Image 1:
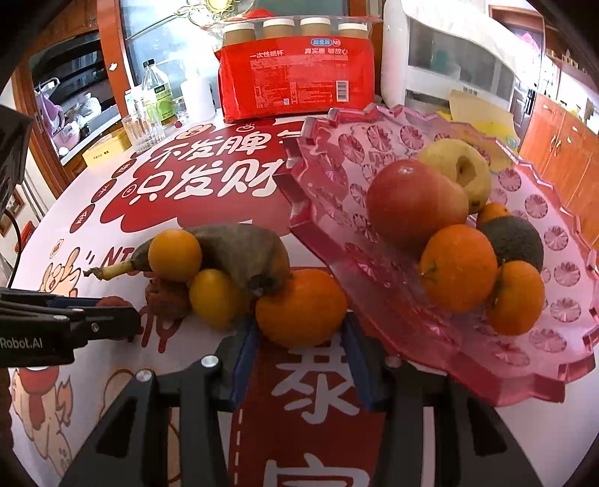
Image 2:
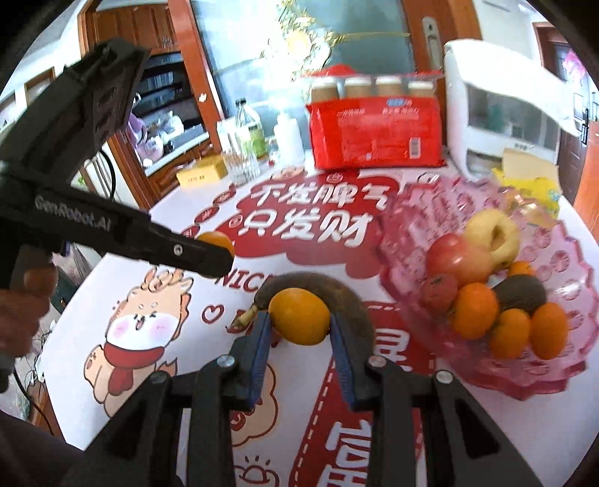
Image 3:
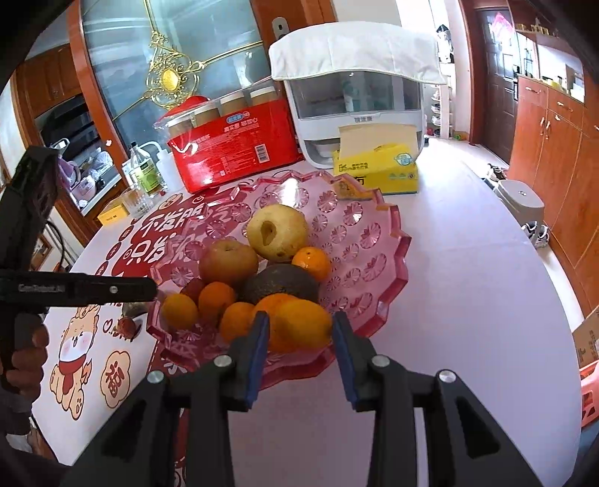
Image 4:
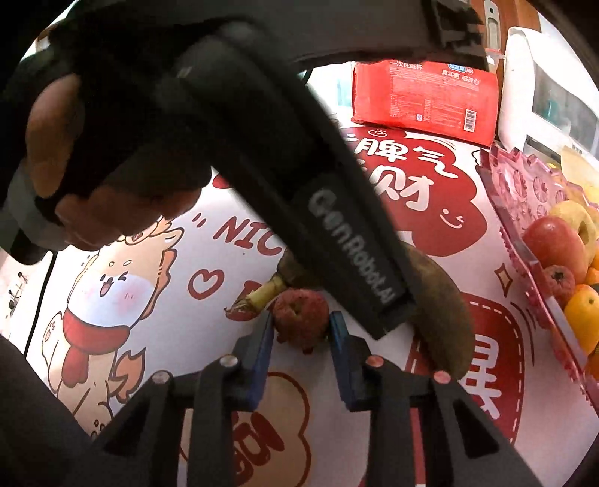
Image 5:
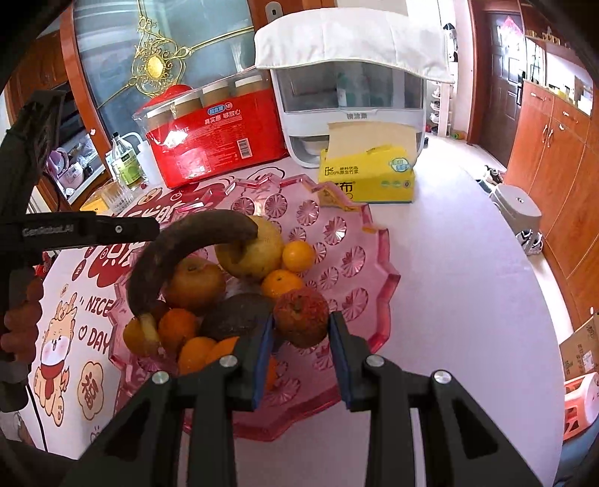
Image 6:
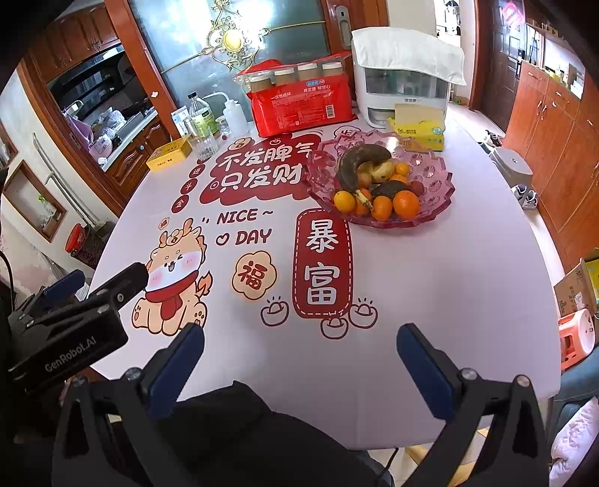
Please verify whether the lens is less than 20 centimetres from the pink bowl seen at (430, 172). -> No.
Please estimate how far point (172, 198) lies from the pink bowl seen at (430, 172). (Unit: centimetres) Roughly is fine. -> 64
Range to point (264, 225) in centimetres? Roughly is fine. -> 43
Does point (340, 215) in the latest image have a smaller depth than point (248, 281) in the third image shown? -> No.
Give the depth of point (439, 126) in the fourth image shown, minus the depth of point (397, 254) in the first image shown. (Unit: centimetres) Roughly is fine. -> 16
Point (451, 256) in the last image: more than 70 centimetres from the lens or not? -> No.
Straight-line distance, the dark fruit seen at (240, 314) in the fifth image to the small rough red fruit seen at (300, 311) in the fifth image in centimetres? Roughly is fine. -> 7
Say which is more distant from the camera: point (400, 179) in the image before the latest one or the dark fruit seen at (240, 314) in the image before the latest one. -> point (400, 179) in the image before the latest one
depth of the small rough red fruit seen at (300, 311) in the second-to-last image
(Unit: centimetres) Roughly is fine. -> 11
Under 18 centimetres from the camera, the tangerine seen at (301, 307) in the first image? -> Yes.
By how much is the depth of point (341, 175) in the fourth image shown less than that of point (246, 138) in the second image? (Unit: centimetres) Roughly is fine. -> 51
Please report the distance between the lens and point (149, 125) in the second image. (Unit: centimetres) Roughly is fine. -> 132
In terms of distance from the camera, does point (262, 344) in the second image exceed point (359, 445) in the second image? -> No.
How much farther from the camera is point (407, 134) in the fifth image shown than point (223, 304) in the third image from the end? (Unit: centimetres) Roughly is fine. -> 12
